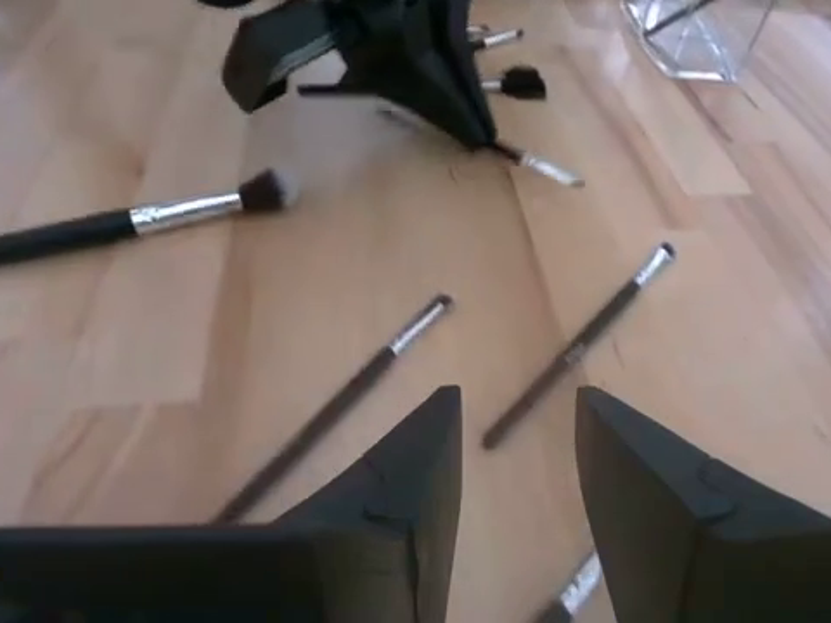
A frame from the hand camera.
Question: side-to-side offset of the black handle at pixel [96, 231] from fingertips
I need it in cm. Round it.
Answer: Left: 17 centimeters.

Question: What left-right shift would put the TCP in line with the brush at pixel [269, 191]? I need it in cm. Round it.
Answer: Left: 10 centimeters.

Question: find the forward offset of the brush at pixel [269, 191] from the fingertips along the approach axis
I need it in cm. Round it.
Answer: 17 centimeters.

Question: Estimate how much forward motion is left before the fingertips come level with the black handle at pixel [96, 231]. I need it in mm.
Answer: 139 millimeters.

